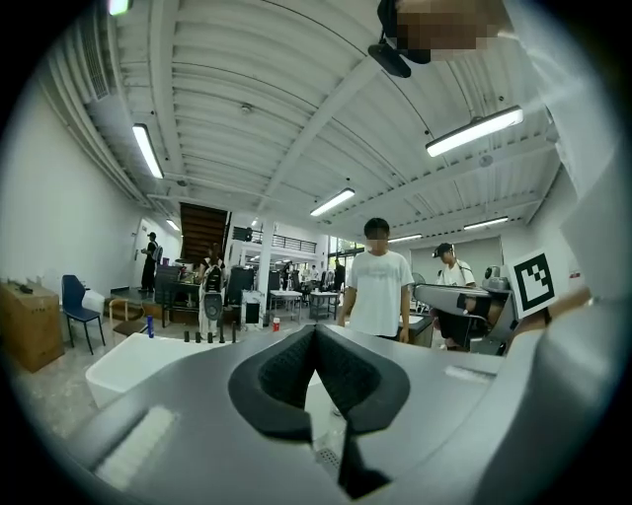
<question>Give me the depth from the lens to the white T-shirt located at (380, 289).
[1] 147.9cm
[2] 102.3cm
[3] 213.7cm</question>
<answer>[2]</answer>
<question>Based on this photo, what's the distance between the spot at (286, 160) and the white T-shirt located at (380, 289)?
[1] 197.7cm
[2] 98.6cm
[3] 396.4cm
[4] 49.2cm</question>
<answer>[1]</answer>
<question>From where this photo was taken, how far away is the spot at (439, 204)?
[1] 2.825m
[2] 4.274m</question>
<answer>[1]</answer>
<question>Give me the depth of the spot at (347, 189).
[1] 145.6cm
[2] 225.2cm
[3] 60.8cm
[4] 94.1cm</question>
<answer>[2]</answer>
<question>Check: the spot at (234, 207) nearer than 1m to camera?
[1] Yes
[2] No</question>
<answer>[2]</answer>
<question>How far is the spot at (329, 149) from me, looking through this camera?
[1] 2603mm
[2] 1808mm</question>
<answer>[2]</answer>
